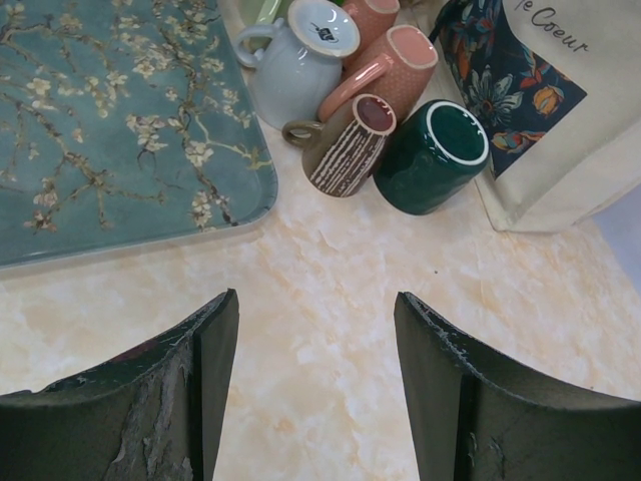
Would a small move of the gripper to the camera's right take it farther from the dark green mug? Format: JSON
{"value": "no"}
Is 'go right' good advice for getting the gripper to the dark green mug, judging by the camera view? Format: JSON
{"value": "yes"}
